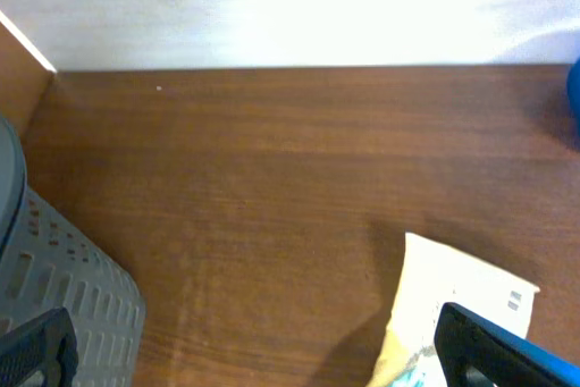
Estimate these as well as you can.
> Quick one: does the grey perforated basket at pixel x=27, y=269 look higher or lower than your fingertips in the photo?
higher
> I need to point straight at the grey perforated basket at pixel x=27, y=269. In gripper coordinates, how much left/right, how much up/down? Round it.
left: 14 centimeters and down: 7 centimeters
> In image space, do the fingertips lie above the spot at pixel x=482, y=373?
yes
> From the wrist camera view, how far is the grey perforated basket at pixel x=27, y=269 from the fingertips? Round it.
approx. 19 centimeters
